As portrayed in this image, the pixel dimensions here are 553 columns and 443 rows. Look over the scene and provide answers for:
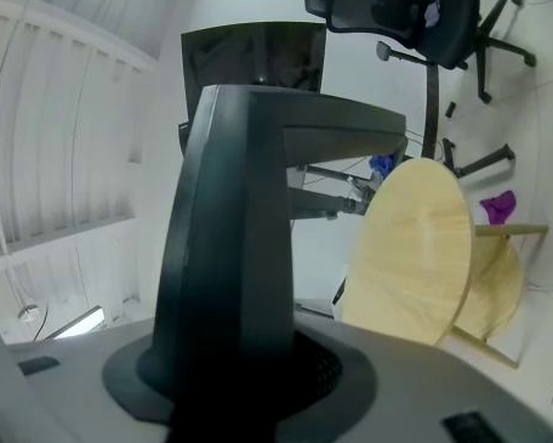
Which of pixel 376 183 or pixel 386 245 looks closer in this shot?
pixel 386 245

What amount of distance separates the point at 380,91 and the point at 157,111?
1.968m

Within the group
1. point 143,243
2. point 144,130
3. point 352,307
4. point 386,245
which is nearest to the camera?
point 386,245

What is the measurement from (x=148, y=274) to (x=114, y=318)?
3.004ft

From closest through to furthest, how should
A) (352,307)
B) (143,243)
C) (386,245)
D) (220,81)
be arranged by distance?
1. (386,245)
2. (352,307)
3. (220,81)
4. (143,243)

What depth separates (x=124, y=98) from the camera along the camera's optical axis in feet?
3.900

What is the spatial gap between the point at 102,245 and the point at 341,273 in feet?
7.666

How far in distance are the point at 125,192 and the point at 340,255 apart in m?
2.233

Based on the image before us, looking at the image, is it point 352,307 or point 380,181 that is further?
point 380,181

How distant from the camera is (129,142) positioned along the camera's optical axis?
143.1 centimetres

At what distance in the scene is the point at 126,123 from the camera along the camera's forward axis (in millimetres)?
1323

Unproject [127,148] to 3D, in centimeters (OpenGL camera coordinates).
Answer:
(-153.6, 78.2, -144.0)

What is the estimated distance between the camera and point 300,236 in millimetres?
1433

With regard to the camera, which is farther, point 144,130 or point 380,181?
point 144,130

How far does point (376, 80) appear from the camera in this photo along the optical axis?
1131 mm

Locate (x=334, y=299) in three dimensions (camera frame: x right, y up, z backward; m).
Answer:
(0.440, -0.572, -1.312)

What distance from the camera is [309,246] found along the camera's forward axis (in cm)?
144.1

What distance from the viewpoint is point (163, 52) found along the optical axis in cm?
120.7

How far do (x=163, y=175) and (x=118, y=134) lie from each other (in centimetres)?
66.7

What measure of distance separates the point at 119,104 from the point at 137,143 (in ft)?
1.471

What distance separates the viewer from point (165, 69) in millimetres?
1254

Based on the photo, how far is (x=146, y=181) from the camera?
155.1cm

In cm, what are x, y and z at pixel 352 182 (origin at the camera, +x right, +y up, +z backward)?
(39.6, 19.7, -92.9)
